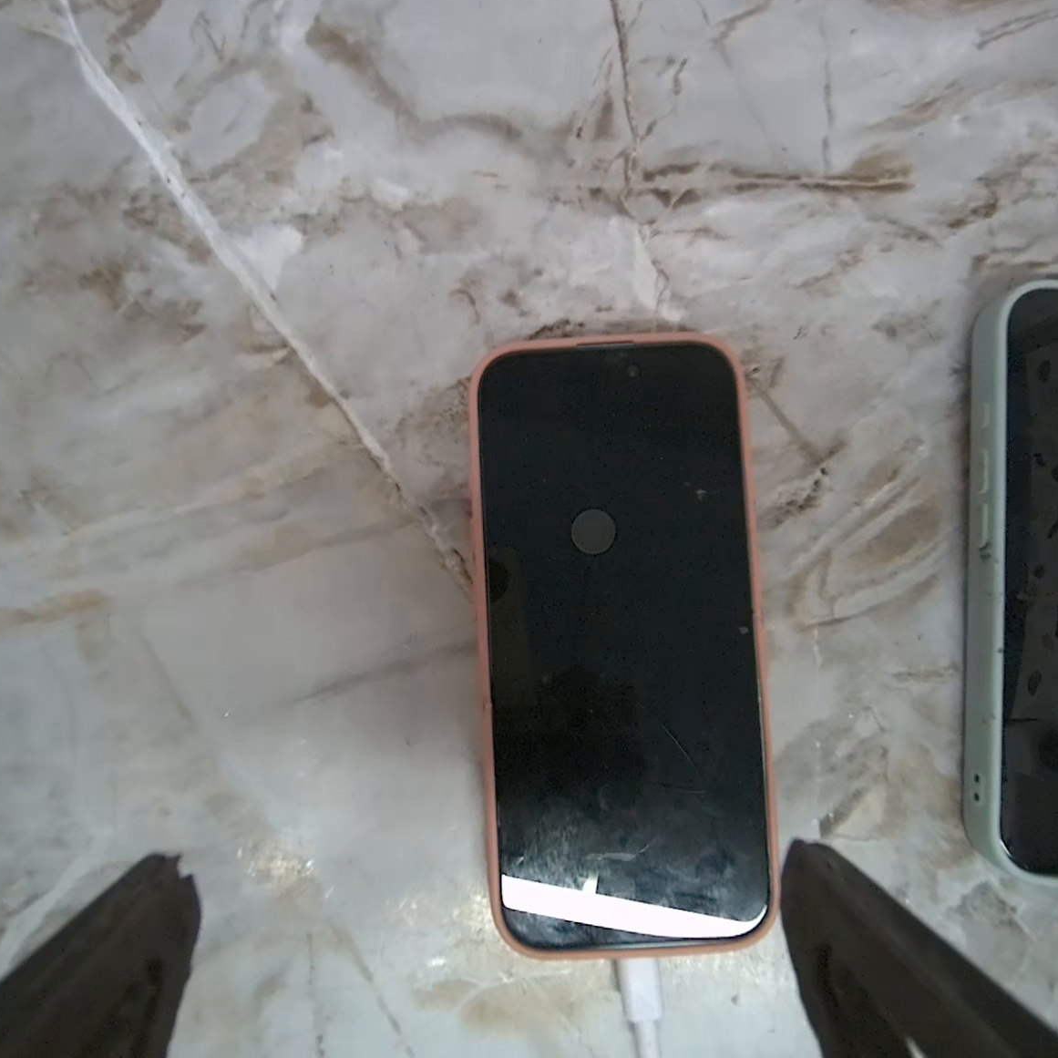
camera range to the phone at column 616, row 585 (mm): 156
the phone at column 616, row 585_width (mm): 71
